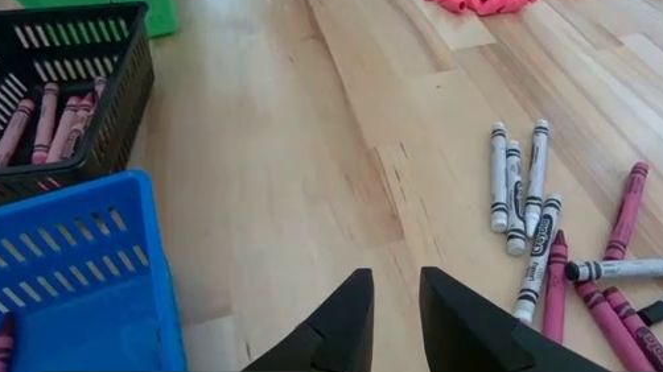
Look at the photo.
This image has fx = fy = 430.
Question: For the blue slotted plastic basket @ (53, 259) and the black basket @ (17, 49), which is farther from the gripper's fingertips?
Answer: the black basket

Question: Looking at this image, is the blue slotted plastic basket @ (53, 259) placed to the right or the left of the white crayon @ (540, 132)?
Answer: left

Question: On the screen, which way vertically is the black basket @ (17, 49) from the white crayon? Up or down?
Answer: up

